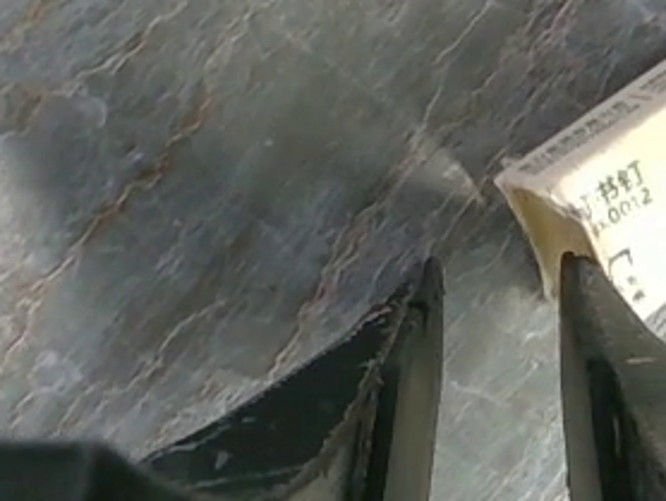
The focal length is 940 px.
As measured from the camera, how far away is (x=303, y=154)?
14.3 centimetres

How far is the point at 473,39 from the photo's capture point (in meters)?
0.144

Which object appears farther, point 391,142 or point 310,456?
point 391,142

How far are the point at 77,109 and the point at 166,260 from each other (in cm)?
2.5

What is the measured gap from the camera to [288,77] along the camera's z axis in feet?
0.459

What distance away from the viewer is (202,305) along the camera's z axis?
146 mm

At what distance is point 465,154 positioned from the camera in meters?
0.149

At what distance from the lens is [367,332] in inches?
4.56

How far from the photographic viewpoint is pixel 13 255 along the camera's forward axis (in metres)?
0.139

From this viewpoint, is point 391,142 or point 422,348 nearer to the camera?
point 422,348

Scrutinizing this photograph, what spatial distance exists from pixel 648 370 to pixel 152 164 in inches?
3.01

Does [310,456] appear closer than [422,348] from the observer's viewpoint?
Yes

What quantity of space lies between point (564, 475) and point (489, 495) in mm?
15

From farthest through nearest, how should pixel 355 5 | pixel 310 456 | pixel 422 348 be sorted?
1. pixel 355 5
2. pixel 422 348
3. pixel 310 456

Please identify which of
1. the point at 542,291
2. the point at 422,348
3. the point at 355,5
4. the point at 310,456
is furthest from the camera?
the point at 542,291

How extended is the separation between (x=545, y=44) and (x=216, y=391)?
0.075m

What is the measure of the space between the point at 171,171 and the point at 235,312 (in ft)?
0.078

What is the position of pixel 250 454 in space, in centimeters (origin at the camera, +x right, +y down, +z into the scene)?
(-0.6, 1.7, 8.1)

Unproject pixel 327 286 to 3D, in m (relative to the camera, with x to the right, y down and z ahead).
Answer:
(0.000, 0.005, 0.150)

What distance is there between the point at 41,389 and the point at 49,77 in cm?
4.4

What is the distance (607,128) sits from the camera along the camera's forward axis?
0.139 m

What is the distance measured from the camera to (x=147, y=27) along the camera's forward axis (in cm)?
13.4

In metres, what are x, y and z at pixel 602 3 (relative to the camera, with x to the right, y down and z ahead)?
(0.044, -0.041, 0.147)
